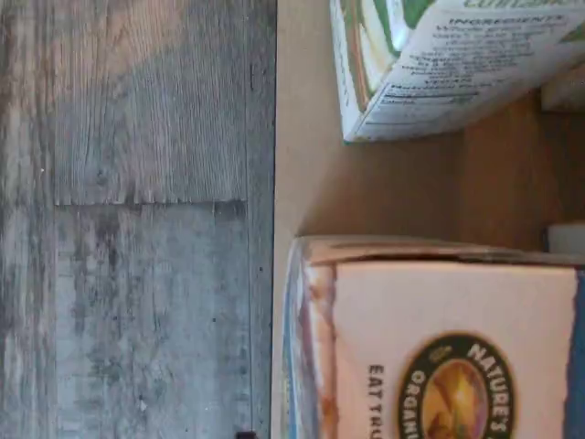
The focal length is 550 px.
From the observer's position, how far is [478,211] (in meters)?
0.296

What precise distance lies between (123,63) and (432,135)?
8.61 inches

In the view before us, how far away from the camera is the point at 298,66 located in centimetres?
29.7

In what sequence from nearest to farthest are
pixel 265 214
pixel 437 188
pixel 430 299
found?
pixel 430 299
pixel 437 188
pixel 265 214

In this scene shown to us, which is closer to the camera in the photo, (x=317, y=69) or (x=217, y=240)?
(x=317, y=69)

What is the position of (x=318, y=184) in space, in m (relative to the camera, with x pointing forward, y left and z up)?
(0.297, -0.010, 0.024)

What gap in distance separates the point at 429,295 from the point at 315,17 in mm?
235

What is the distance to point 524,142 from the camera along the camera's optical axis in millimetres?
296

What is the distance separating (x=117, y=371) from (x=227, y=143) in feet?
0.566

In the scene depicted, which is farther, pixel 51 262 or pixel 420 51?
pixel 51 262

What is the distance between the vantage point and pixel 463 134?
29.6 cm

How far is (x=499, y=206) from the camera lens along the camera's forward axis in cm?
29.6

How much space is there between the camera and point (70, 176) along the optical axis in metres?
0.380

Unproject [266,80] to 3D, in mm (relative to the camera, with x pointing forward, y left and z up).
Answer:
(376, 23, 102)

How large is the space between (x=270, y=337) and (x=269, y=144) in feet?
0.433

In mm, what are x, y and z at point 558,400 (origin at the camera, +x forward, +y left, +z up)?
(98, -46, -30)

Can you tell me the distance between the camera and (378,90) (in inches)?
7.15

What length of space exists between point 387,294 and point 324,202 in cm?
20.2

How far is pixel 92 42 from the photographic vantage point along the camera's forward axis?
38.1 cm

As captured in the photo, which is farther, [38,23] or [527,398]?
[38,23]

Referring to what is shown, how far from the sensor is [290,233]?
0.298 m

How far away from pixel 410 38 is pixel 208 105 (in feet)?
0.866

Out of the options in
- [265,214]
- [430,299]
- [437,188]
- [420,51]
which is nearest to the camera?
[430,299]
